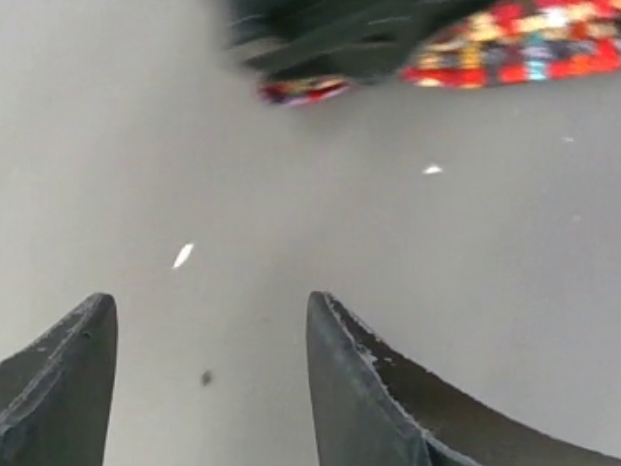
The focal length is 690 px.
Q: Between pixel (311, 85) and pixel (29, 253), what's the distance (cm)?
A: 11.8
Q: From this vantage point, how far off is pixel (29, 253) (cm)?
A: 24.2
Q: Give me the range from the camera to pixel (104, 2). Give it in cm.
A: 25.8
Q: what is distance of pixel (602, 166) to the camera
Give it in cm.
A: 23.7
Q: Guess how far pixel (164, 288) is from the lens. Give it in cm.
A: 23.7
